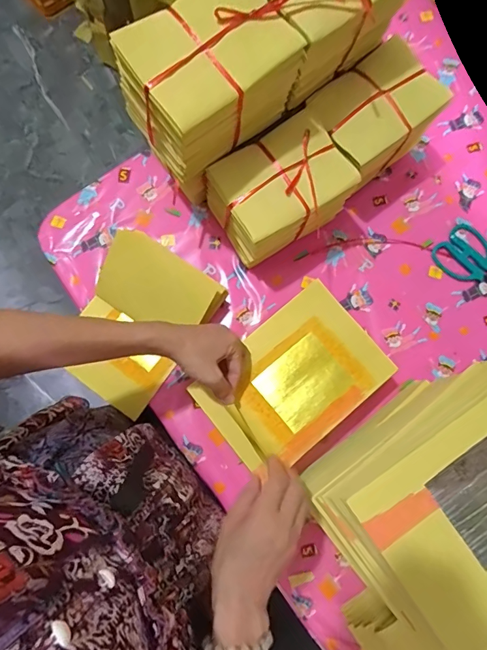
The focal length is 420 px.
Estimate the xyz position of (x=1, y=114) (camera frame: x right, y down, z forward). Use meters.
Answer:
(-0.865, -0.751, 1.491)

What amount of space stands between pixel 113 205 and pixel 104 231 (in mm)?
44

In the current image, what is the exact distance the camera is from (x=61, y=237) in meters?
0.649

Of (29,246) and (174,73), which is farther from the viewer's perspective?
(29,246)

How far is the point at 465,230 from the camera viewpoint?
65.4cm

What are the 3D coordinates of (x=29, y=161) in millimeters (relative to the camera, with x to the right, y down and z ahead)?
(-741, -563, 1441)

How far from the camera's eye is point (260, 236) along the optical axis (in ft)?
1.697

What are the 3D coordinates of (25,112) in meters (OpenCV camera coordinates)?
(-0.773, -0.752, 1.479)

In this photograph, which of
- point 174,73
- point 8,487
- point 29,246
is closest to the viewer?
point 8,487

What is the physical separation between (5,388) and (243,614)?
1.245m

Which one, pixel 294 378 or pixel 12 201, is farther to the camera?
pixel 12 201

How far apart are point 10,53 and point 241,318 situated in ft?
5.091

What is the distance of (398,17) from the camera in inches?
27.89

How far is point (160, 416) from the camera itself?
59.9 centimetres

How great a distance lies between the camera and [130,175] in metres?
0.655

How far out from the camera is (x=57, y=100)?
151.1 cm

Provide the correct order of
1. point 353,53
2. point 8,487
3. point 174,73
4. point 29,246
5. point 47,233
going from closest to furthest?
point 8,487 → point 174,73 → point 353,53 → point 47,233 → point 29,246

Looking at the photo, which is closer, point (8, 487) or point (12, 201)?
point (8, 487)

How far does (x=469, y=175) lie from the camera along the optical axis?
671 mm

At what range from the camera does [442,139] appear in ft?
2.236

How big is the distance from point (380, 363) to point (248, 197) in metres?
0.276

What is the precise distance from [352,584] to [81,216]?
2.168ft
